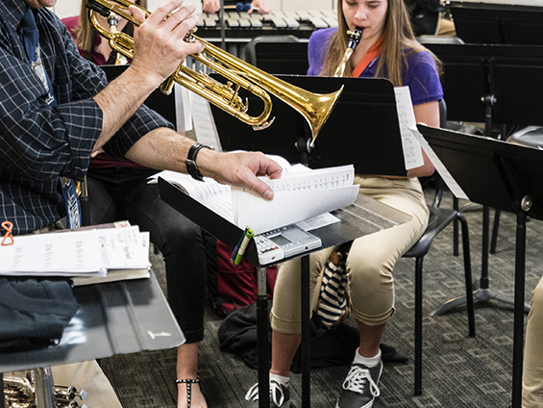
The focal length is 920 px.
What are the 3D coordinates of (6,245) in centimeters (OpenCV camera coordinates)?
(-47, 7, 164)

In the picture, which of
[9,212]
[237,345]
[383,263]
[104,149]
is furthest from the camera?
[237,345]

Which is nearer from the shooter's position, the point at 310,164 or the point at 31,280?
the point at 31,280

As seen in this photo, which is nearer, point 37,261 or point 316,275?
point 37,261

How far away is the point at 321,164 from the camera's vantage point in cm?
302

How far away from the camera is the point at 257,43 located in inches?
170

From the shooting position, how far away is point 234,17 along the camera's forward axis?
6.07 meters

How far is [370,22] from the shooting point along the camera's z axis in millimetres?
3289

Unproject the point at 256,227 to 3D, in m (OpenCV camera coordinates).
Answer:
(-0.03, 0.05, 2.07)

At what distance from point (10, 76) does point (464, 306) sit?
2.62 m

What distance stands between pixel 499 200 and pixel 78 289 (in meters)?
1.21

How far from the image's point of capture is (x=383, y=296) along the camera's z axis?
307cm

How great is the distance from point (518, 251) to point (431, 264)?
2.01m

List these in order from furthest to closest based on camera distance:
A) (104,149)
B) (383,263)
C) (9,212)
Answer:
(383,263)
(104,149)
(9,212)

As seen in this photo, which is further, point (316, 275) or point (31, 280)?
point (316, 275)

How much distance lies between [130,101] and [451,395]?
72.6 inches

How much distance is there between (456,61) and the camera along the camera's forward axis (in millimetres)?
3842

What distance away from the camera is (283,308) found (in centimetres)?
307

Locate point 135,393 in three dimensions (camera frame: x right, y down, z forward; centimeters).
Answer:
(-48, 67, 331)

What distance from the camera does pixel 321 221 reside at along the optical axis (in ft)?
7.19

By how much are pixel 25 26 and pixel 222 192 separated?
0.61 meters

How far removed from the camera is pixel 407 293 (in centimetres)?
416

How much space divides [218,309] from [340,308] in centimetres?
78
